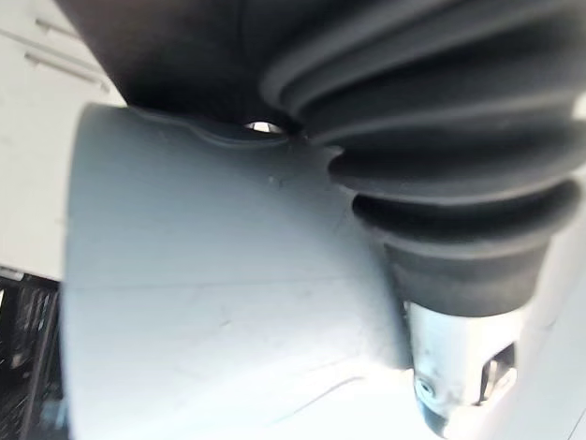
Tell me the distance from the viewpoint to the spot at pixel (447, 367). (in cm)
6.5cm
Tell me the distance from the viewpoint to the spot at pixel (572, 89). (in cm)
4.0cm
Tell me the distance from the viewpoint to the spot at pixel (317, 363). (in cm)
6.5cm
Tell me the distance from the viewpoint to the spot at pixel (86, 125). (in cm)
7.8cm
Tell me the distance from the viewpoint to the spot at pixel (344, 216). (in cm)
7.5cm
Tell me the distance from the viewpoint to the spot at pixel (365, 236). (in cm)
7.4cm
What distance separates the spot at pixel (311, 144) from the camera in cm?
7.4cm
